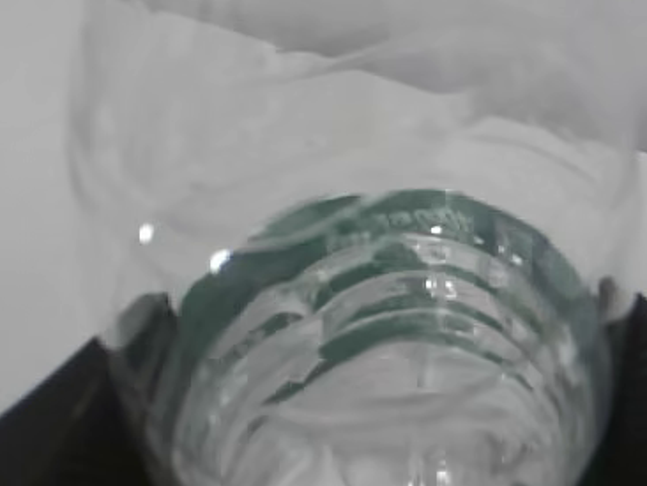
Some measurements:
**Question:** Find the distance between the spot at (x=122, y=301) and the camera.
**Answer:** The depth is 27.9 centimeters.

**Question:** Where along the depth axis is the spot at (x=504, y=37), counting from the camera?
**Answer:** Around 33.1 centimeters.

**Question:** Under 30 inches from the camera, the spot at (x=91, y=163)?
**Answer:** yes

